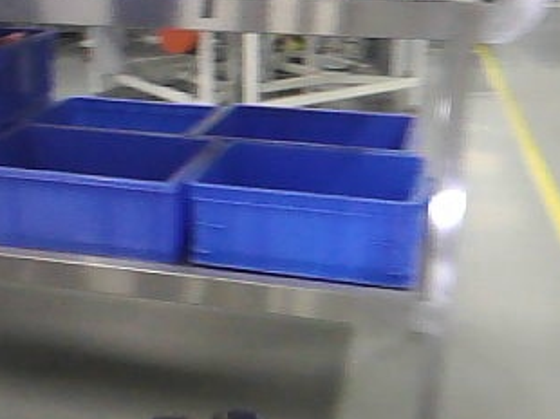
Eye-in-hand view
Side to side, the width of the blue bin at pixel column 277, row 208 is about 398 mm.
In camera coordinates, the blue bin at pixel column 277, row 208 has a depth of 1536 mm.
